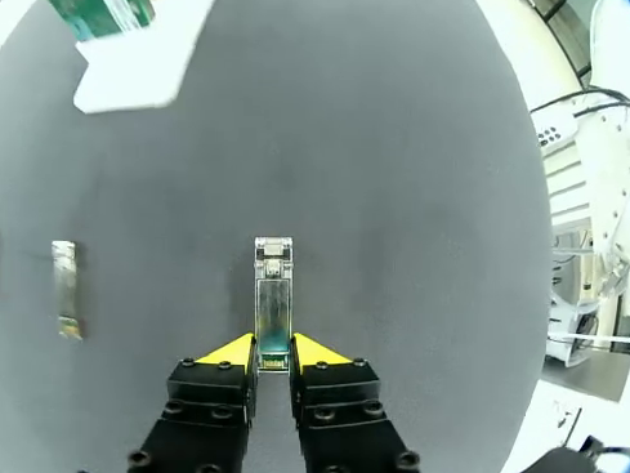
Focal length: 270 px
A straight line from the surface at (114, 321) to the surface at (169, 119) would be 121 millimetres long.
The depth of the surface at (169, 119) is 131 millimetres.
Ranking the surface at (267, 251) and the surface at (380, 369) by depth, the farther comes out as the surface at (380, 369).
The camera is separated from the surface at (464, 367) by 139 millimetres.
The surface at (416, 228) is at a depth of 144 millimetres.
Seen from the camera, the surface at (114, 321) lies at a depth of 113 millimetres.
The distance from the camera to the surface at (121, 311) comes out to 114 millimetres.
